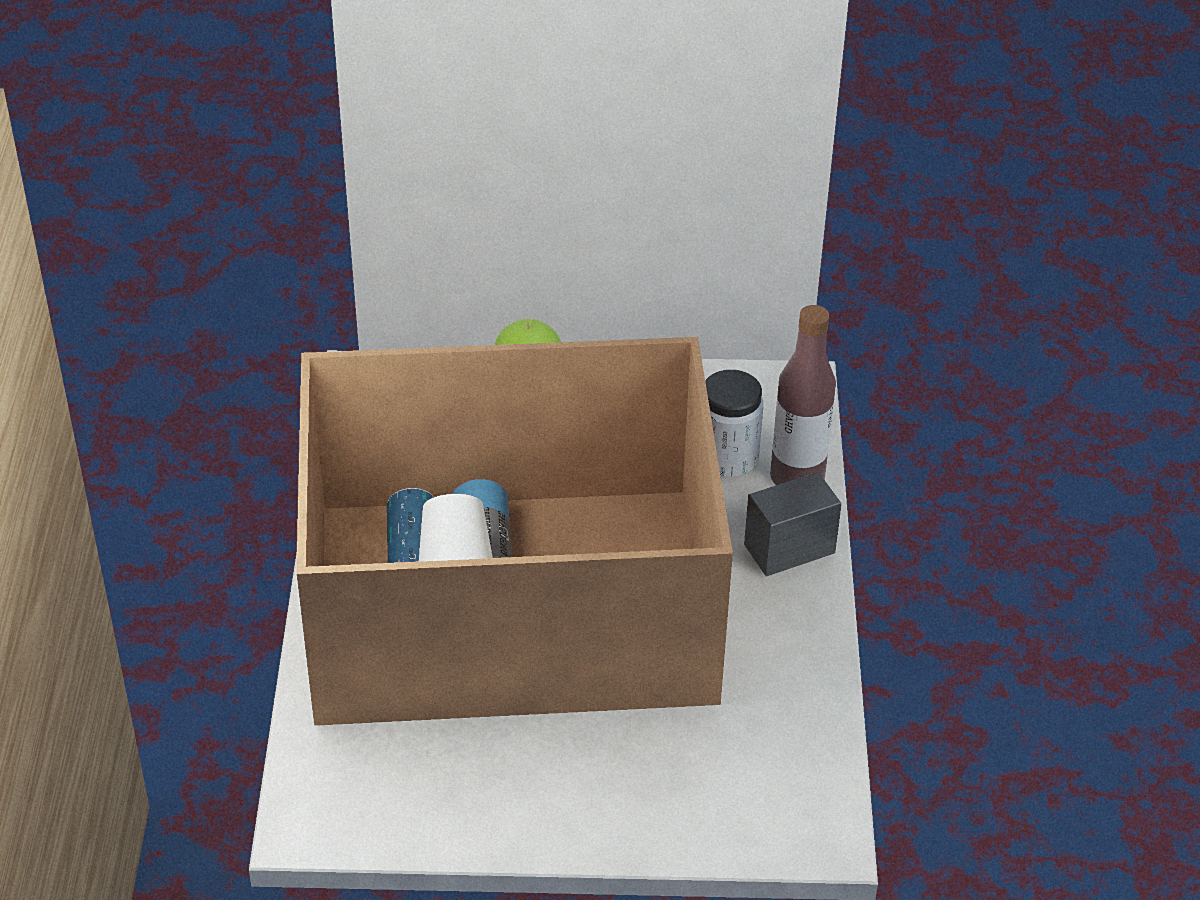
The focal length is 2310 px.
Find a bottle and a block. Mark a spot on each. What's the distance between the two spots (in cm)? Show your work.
Bottle: pixel (804, 403), depth ≈ 240.1 cm
Block: pixel (792, 523), depth ≈ 236.6 cm
Difference in the image plane ≈ 12.4 cm
Depth difference = 240.1 - 236.6 = 3.5 cm
Distance = √(difference in the image plane² + depth difference²) = √(12.4² + 3.5²) = 12.9 cm
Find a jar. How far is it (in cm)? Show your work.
Pixel: (735, 419)
Opposite edges: (730, 369), (747, 471)
Size in the image = √((747 - 730)² + (471 - 369)²) = 103 px
Actual size ≈ 11.5 cm
Depth = focal length × actual size / size in the image = 2310 × 11.5 / 103 = 257.9 cm
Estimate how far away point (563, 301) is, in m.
3.020
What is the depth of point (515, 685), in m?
2.241
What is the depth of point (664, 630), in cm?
220.0
